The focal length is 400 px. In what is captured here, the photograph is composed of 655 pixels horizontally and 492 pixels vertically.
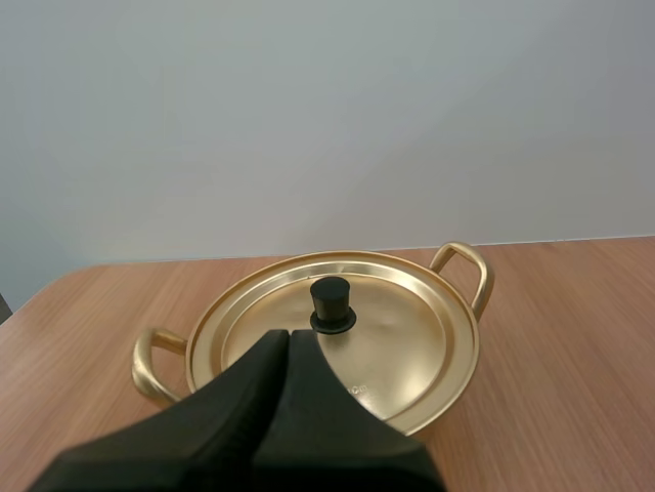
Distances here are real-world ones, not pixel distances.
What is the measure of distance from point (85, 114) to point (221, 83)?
0.14 meters

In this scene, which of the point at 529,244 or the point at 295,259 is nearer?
the point at 295,259

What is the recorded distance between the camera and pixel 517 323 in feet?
1.06

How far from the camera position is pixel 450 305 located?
239mm

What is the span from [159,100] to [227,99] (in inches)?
2.54

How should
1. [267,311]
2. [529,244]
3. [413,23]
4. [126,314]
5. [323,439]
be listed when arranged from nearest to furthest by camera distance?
1. [323,439]
2. [267,311]
3. [413,23]
4. [126,314]
5. [529,244]

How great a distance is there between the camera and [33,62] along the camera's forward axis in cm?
35.2

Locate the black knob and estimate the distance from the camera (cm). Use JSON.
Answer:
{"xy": [332, 304], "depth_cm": 20.8}

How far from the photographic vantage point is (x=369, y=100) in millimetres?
361

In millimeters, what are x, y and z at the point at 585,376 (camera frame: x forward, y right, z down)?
(273, 174, 91)

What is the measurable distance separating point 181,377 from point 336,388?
0.27 meters

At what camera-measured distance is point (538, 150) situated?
379 mm

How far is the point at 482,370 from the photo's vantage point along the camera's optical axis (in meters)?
0.29

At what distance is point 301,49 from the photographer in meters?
0.34

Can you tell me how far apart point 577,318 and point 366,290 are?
0.625 feet

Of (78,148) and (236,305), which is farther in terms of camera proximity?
(78,148)

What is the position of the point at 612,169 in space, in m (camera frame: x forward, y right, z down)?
(0.386, 0.272, -0.074)

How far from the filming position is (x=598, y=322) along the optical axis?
31.8 centimetres
